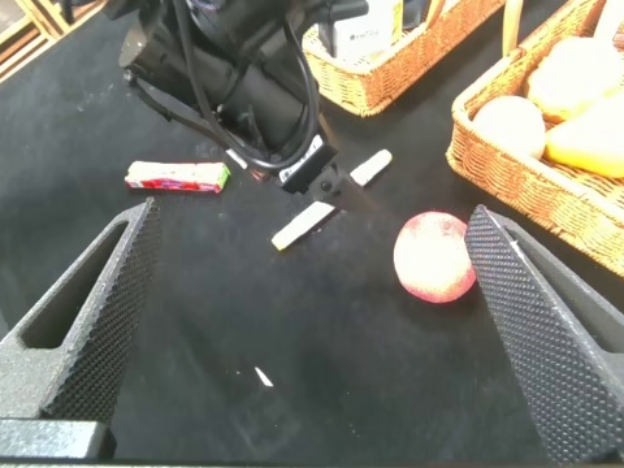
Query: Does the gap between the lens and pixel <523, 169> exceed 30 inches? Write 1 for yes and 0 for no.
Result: 0
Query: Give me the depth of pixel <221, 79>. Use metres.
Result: 0.265
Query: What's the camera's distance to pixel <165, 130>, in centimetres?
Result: 54.7
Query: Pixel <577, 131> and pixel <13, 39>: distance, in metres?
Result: 2.529
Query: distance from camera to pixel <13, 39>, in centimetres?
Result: 200.4
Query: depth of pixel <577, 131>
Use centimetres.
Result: 38.5
